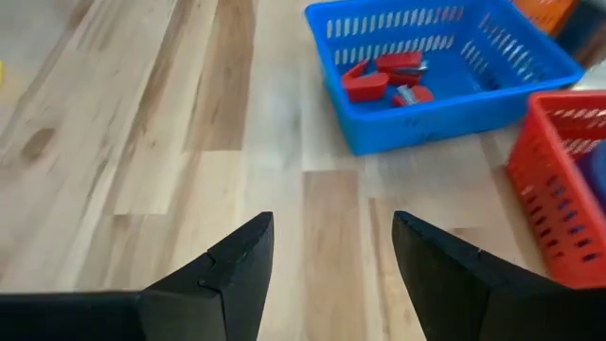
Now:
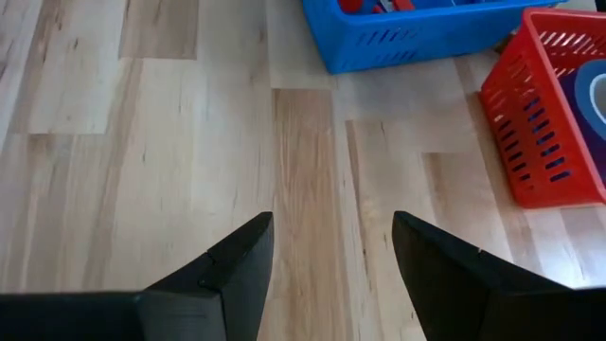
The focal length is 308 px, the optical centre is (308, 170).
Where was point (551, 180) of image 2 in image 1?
[583, 259]
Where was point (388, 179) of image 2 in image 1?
hidden
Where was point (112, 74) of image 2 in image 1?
[176, 165]
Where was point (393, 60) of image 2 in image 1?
[413, 141]
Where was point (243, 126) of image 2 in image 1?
[277, 206]
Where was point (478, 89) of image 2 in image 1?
[505, 163]
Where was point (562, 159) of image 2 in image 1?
[587, 238]
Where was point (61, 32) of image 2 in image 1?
[145, 135]
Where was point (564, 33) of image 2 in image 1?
[584, 109]
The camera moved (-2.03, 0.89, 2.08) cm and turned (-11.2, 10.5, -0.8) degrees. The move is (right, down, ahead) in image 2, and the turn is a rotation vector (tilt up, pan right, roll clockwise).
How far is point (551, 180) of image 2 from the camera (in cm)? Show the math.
In image 1: (583, 259)
Lens distortion: small
With the camera's turn undone = (583, 259) rotated by (11.2, -10.5, 0.8) degrees = (487, 192)
Shift in x = 487 - 551 = -64 px
Pixels from centre = 487 - 308 = 179 px
Depth = (focal length * move right - pixels from centre * move ahead) / shift = (308 * (-2.03) - 179 * 2.08) / (-64) = (-625.24 - 372.32) / (-64) = -997.56 / (-64) = 15.6 cm
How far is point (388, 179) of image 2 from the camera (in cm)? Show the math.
In image 1: hidden, so can't triangulate
Depth ≈ 18.0 cm
